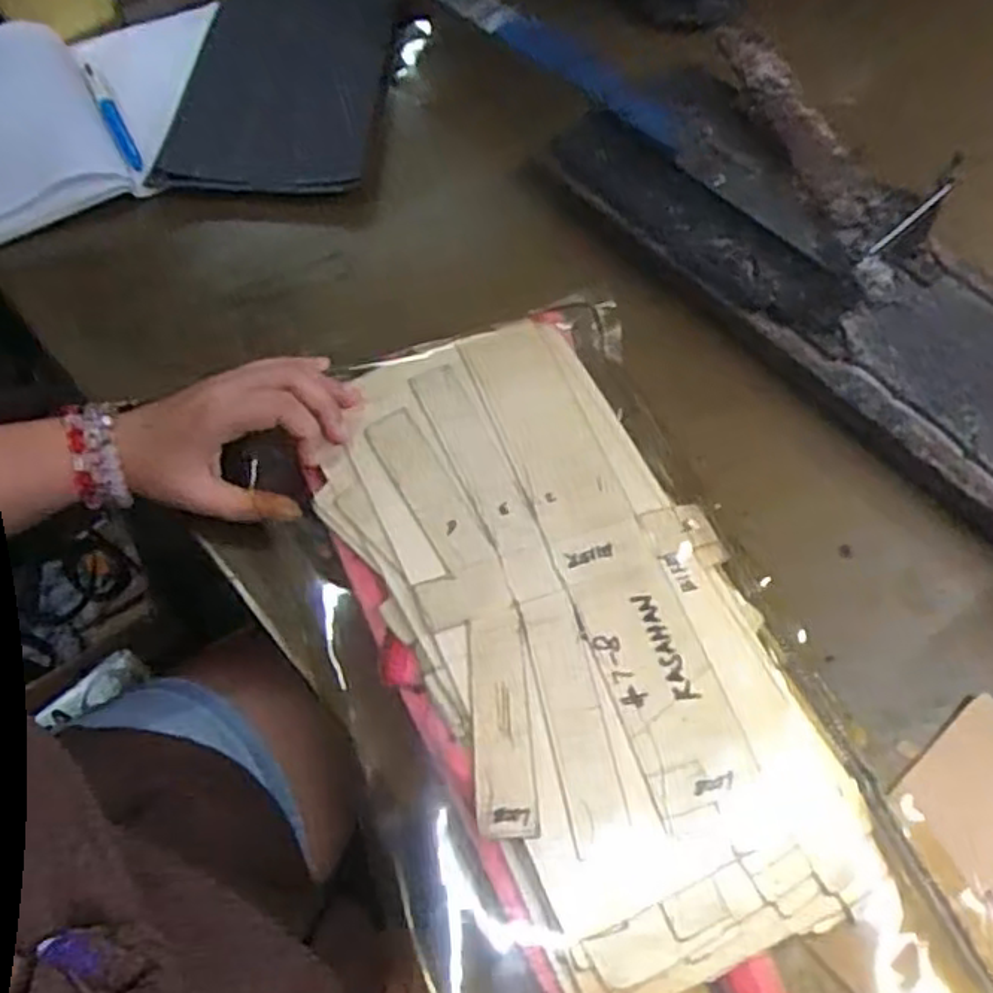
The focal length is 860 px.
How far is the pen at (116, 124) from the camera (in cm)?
66.7
